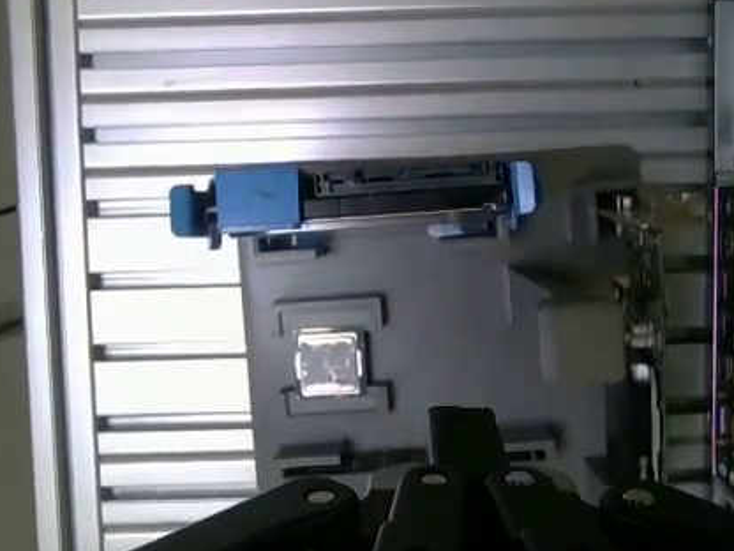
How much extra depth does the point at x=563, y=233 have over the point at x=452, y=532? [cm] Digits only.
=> 26.9
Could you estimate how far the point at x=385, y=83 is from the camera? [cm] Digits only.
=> 37.0
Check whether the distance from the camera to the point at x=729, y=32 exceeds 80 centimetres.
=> No.
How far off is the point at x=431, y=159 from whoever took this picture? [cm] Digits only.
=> 37.2
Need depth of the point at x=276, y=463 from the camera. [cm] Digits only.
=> 37.6
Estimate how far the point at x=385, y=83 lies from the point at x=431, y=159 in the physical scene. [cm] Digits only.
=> 4.8
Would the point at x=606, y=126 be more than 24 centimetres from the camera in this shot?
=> Yes.
